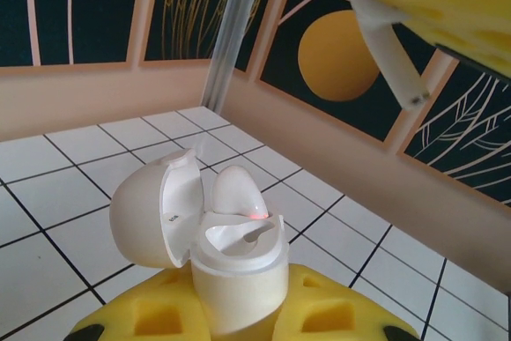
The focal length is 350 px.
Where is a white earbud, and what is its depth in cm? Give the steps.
Pixel: (235, 194)
Edges: (240, 166), (240, 214)
Size in the image = 214 − 166 = 48 px
Physical size ≈ 1.2 cm
Depth = focal length × physical size / size in the image = 350 × 1.2 / 48 = 8.8 cm
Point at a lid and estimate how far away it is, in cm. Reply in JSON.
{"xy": [157, 204], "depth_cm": 6.8}
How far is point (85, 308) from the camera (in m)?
0.340
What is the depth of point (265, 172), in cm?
67.5
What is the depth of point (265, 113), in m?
0.827
